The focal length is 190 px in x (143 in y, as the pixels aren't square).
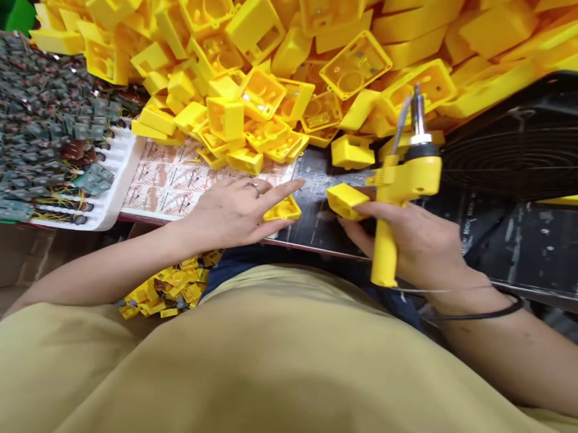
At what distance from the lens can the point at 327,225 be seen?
270mm

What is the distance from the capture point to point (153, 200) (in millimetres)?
255

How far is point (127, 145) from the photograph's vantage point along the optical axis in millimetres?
238

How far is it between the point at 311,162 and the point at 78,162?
0.337 metres

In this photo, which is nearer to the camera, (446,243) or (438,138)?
(446,243)

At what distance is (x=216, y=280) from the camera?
390 mm

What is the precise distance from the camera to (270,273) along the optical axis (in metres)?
0.333

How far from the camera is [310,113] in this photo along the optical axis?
0.247m

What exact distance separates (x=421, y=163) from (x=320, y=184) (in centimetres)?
11.9

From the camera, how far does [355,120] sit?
227mm

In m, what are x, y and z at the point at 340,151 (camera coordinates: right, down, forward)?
(0.058, -0.102, 0.252)

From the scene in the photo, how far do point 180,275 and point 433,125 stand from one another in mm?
549

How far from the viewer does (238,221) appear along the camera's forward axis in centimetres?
17.8

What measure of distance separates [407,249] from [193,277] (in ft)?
1.497

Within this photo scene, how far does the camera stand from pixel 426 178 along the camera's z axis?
0.560ft

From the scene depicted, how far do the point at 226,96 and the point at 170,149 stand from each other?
0.145 meters

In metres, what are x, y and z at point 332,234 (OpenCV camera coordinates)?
(0.051, 0.031, 0.268)

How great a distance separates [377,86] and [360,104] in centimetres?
4.8

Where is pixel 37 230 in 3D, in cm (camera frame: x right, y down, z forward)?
(-90.7, 7.1, 49.3)
